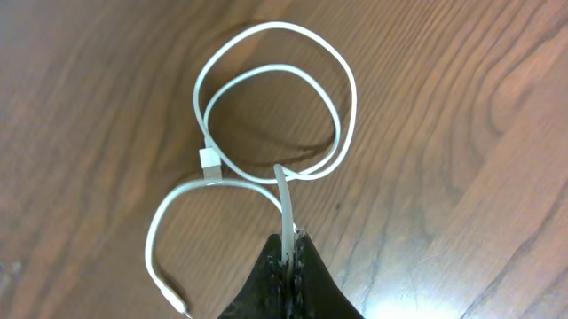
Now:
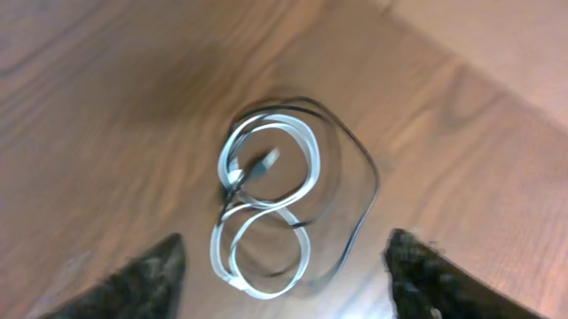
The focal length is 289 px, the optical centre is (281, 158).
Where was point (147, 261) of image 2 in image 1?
on the gripper
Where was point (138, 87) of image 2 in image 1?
[93, 15]
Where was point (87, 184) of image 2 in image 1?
[20, 160]
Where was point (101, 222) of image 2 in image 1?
[39, 217]
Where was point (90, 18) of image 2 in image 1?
out of view
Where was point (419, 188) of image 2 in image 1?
[554, 165]
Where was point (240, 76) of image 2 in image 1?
out of view
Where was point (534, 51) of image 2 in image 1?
out of view
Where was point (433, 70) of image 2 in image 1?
out of view
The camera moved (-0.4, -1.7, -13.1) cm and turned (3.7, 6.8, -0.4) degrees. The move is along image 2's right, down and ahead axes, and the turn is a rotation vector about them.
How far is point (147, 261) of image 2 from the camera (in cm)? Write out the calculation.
Match in image 1: it moves with the camera, so can't triangulate
Estimated depth ≈ 7.5 cm
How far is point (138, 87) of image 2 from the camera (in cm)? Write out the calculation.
Match in image 1: (93, 15)
Lens distortion: small
Without the rotation = (93, 15) rotated by (-3.7, -6.8, 0.4) degrees = (48, 25)
Disparity in x = 48 − 138 = -90 px
Pixels from centre = 48 − 281 = -233 px
Depth = (focal length × move right − pixels from centre × move ahead) ÷ disparity = (289 × (-0.4) − (-233) × (-13.1)) ÷ (-90) = (-115.6 − 3052.3) ÷ (-90) = -3167.9 ÷ (-90) = 35.2 cm
